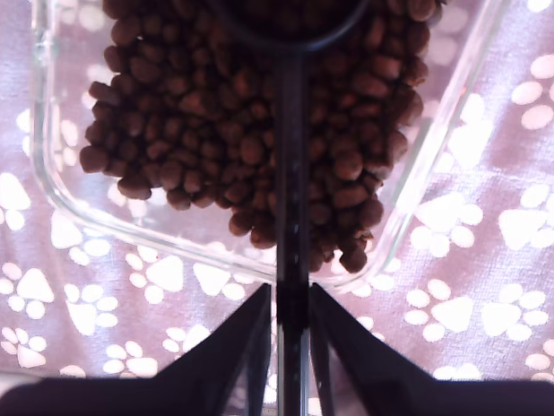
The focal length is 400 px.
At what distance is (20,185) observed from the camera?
202 mm

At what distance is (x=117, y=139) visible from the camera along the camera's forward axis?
0.142 m

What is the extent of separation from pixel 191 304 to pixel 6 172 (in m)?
0.111

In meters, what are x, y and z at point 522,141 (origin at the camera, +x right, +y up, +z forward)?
(0.100, 0.027, 0.166)

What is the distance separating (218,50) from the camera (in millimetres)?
134

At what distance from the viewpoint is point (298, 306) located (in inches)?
4.46

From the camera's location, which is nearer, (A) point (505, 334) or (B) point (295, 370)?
(B) point (295, 370)

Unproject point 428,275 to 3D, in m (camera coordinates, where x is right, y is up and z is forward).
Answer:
(0.073, -0.033, 0.195)

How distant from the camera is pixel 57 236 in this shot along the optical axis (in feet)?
0.688

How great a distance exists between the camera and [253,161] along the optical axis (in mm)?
140

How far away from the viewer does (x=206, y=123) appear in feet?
0.465

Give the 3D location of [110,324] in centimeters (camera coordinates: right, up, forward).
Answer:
(-9.3, -6.5, 22.9)

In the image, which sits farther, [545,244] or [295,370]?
[545,244]

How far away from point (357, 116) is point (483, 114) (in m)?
0.069

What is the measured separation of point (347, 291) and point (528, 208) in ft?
0.295

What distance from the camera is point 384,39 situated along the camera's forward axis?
12.1cm

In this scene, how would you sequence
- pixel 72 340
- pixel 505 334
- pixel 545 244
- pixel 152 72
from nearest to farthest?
pixel 152 72 → pixel 545 244 → pixel 505 334 → pixel 72 340

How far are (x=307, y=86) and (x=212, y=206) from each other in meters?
0.098

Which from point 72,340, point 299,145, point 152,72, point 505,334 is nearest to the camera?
point 299,145

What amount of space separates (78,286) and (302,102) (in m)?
0.174

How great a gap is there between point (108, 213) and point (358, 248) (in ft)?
0.430

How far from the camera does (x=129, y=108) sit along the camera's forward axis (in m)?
0.140
